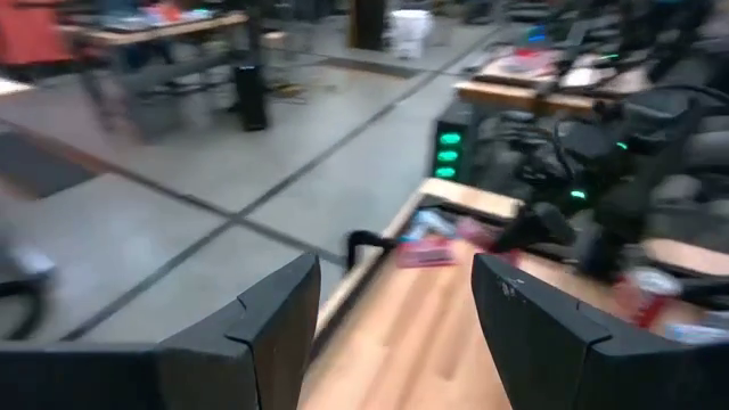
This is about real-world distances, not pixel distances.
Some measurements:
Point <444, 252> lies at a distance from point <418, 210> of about 5.1 inches.
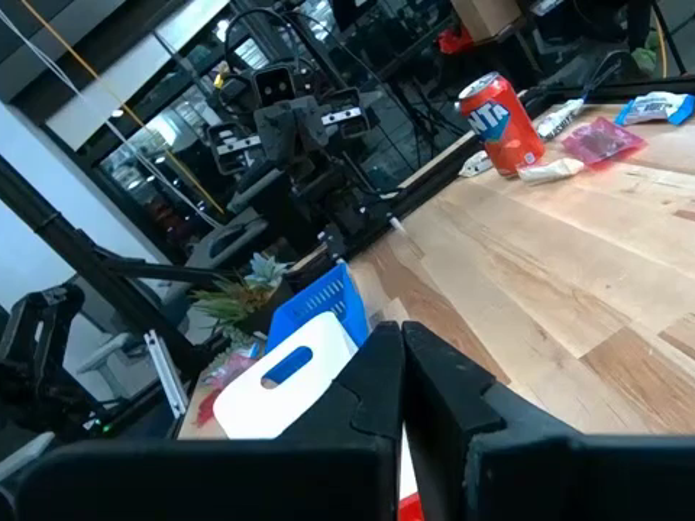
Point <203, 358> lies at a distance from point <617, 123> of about 27.5 inches.
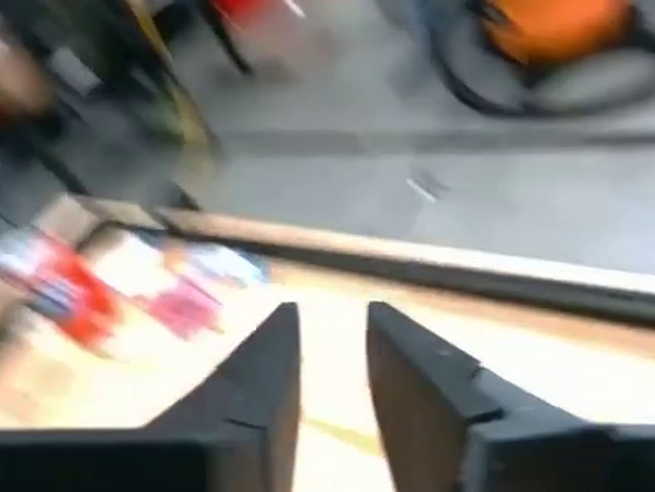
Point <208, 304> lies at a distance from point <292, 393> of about 17.7 inches.
